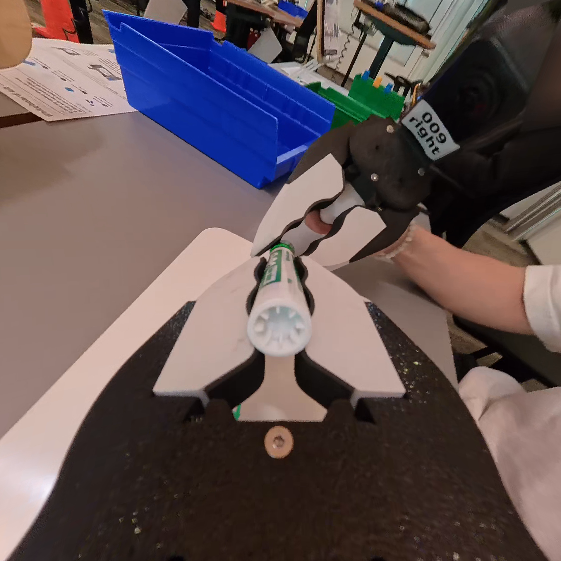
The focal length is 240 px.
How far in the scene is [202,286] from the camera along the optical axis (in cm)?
22.7

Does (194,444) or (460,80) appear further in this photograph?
(460,80)

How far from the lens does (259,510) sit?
0.040 meters

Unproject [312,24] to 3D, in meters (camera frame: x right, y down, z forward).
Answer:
(0.419, -3.396, 3.121)

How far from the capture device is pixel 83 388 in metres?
0.152

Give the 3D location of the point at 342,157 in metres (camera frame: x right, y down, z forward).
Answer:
(0.045, -0.089, 0.172)

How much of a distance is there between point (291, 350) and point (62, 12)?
10.989 ft

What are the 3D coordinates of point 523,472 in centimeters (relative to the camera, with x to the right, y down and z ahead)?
(24.2, 19.0, 23.5)

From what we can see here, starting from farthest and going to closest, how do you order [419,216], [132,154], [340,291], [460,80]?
[419,216] > [132,154] > [460,80] > [340,291]

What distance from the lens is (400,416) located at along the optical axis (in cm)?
5.7

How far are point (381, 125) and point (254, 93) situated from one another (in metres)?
0.396

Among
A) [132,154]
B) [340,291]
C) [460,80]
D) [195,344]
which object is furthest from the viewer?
[132,154]

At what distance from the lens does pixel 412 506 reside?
4.1cm

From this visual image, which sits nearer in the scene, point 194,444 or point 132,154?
point 194,444

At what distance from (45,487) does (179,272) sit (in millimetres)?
158

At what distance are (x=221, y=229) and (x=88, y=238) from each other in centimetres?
12.6

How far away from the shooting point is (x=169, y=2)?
2.246 meters

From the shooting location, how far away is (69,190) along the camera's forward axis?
244 mm

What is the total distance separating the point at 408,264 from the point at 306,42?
14.745 feet

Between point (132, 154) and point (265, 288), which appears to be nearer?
point (265, 288)

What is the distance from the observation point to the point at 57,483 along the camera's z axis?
0.153 feet

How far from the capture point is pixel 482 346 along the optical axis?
4.684ft

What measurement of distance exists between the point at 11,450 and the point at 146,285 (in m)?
0.122
